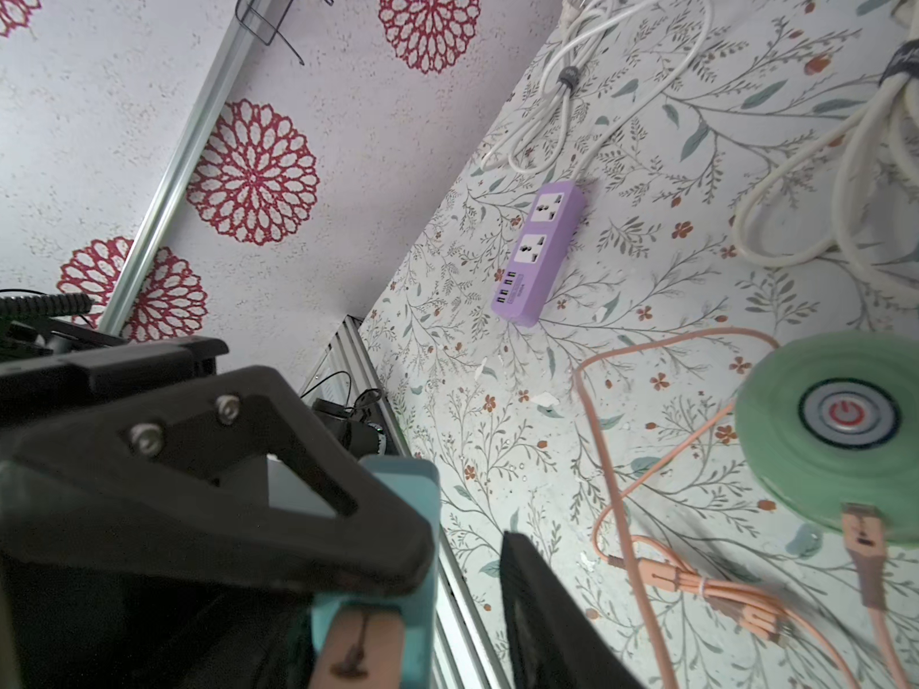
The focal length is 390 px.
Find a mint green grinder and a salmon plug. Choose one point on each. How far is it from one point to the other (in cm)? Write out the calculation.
Mint green grinder: at (844, 441), depth ≈ 16.5 cm
Salmon plug: at (861, 528), depth ≈ 15.4 cm
Gap in the image plane ≈ 3.0 cm
Depth gap = 16.5 - 15.4 = 1.1 cm
Distance = √(gap in the image plane² + depth gap²) = √(3.0² + 1.1²) = 3.2 cm
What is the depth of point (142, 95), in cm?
52.8
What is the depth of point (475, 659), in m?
0.369
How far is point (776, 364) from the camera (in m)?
0.191
